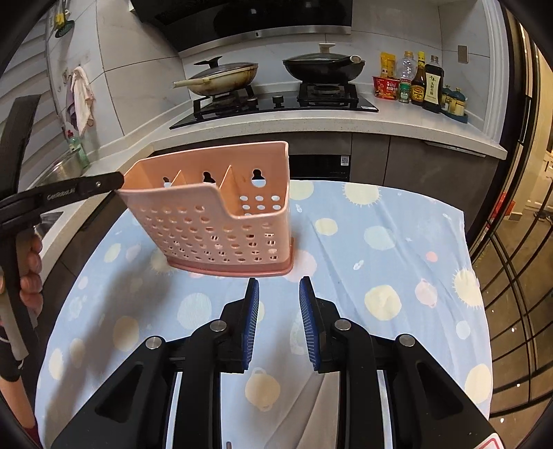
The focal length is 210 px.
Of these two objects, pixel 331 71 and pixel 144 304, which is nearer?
pixel 144 304

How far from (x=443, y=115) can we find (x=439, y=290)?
0.878 metres

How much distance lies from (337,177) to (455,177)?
455 millimetres

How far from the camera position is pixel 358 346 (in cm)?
6.1

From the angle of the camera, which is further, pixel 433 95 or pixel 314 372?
pixel 433 95

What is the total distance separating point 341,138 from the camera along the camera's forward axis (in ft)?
1.842

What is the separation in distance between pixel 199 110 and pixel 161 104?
0.864ft

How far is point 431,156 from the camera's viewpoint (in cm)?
52.7

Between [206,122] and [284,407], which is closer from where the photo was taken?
[284,407]

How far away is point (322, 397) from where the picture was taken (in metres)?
0.154

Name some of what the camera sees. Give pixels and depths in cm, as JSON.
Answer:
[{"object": "cloth-covered counter", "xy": [380, 241], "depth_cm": 27.8}, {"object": "pink caddy", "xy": [221, 221], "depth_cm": 19.9}]

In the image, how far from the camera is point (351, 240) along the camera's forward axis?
0.937 ft

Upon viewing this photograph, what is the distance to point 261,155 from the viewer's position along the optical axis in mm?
210

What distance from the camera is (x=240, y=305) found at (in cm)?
9.2

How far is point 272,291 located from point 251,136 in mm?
505

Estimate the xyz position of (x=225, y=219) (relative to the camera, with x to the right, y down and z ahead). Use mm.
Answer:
(-49, -12, 198)

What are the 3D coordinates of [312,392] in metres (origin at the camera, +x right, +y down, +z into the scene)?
(0.033, 0.151, 0.159)

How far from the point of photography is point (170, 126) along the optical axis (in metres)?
0.693
